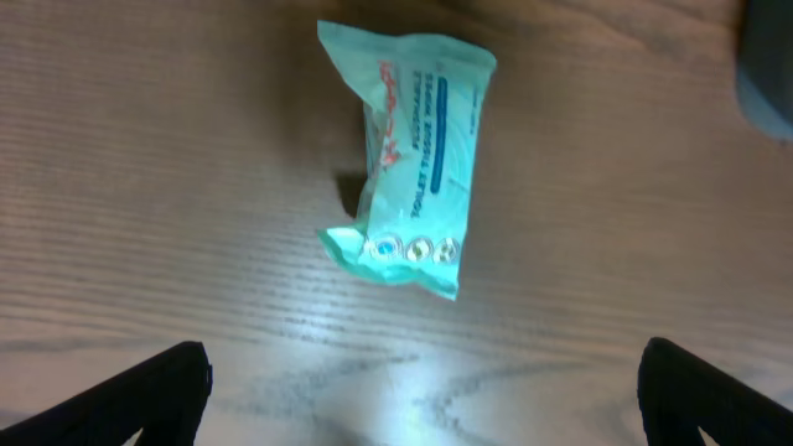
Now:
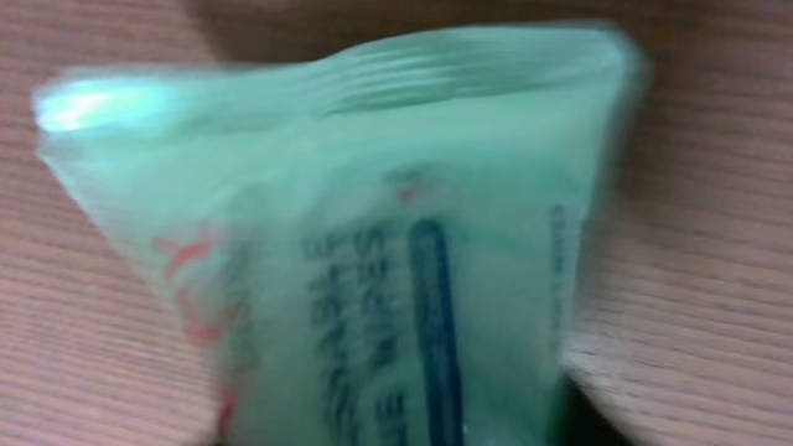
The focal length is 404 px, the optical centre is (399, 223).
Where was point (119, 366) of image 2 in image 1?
[230, 218]
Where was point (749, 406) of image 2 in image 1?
[539, 200]
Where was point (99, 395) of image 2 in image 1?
[213, 242]
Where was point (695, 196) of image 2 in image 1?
[498, 102]
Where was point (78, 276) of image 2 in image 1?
[218, 162]
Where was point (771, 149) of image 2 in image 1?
[518, 83]
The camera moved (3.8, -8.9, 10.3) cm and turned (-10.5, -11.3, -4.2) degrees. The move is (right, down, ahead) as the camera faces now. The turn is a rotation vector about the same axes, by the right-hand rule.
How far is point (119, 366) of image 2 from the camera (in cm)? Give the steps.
In image 1: (230, 218)
Lens distortion: small
Corrected for the turn = (230, 218) rotated by (10.5, 11.3, 4.2) degrees = (319, 136)
Shift in y = 136 − 366 = -230 px
Pixels from centre = 136 − 223 = -87 px
Depth = (focal length × move down − pixels from centre × move ahead) / shift = (404 × (-8.9) − (-87) × 10.3) / (-230) = (-3595.6 − (-896.1)) / (-230) = -2699.5 / (-230) = 11.7 cm
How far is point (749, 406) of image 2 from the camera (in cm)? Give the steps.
In image 1: (539, 200)
Lens distortion: small
Corrected for the turn = (539, 200) rotated by (10.5, 11.3, 4.2) degrees = (646, 133)
Shift in y = 133 − 406 = -273 px
Pixels from centre = 133 − 223 = -90 px
Depth = (focal length × move down − pixels from centre × move ahead) / shift = (404 × (-8.9) − (-90) × 10.3) / (-273) = (-3595.6 − (-927)) / (-273) = -2668.6 / (-273) = 9.8 cm
